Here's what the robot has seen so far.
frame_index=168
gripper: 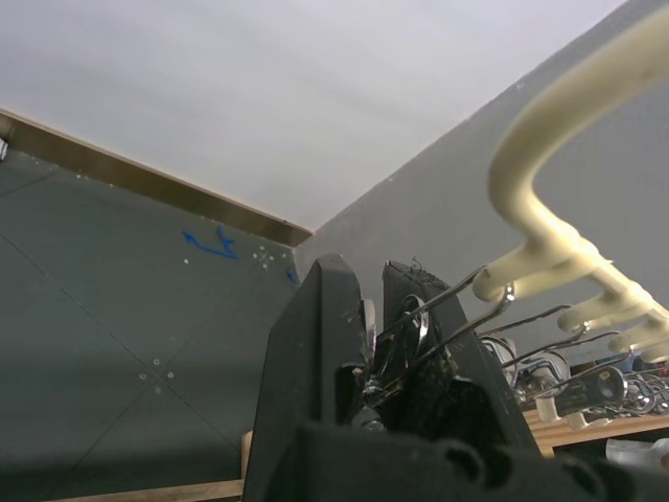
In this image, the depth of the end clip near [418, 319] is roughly 0.078 metres.
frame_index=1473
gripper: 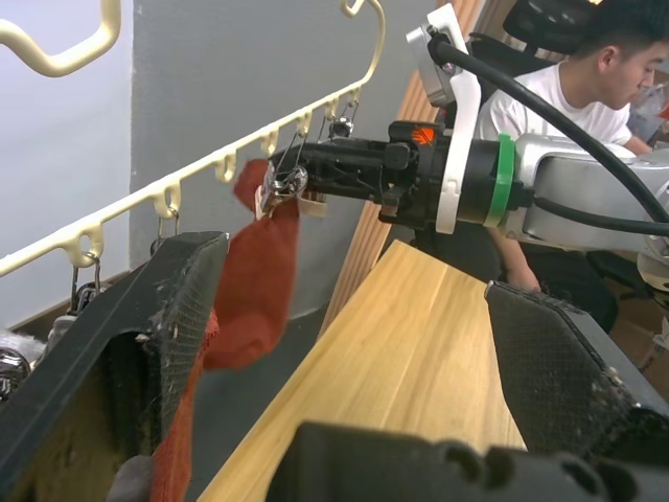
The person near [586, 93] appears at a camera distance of 0.930 metres.
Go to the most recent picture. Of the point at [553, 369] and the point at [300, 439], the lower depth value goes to the point at [300, 439].
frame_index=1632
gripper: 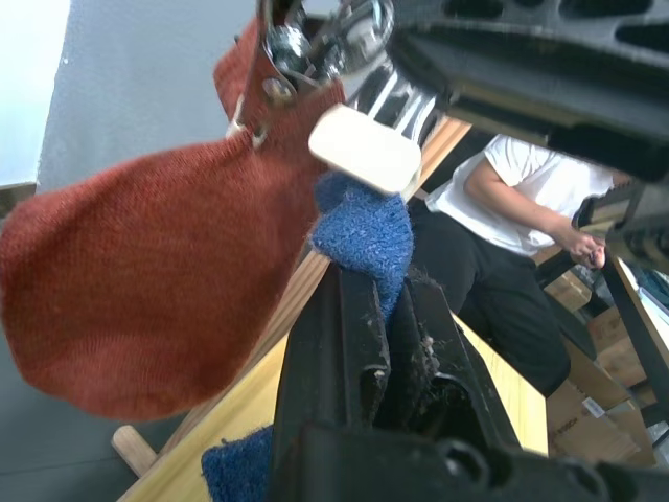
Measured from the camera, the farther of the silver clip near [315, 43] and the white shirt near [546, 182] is the white shirt.
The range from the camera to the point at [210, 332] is 0.121 metres.
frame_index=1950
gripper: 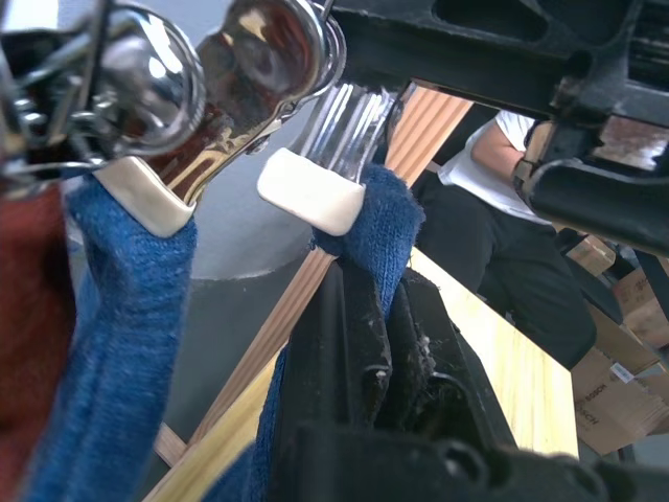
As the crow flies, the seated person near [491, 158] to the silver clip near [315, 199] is 0.953 metres.
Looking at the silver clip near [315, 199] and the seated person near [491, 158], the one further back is the seated person.
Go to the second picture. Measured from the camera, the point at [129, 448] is 0.070 metres away.
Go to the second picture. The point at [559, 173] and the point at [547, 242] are 0.040 metres apart.
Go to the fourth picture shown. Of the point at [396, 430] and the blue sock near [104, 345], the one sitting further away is the blue sock near [104, 345].
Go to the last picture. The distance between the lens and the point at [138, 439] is 0.099 metres.
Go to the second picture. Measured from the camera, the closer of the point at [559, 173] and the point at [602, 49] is the point at [559, 173].
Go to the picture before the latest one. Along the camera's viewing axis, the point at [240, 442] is 0.083 metres out.
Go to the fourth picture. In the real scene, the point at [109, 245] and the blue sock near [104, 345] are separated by 0.023 metres, point to point.
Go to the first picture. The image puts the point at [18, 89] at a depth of 0.747 metres.
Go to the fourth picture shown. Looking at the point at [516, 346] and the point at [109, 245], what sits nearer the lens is the point at [109, 245].
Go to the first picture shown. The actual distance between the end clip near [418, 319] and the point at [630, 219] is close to 0.819 metres.
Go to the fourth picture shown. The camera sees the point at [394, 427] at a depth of 0.065 metres.
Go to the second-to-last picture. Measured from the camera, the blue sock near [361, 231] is 0.077 metres away.
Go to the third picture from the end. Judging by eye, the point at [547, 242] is 0.230 metres from the camera.
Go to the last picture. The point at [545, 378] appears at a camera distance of 0.379 metres.
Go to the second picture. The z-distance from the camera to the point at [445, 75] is 0.213 metres.
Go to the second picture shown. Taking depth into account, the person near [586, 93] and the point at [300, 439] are 1.127 metres apart.
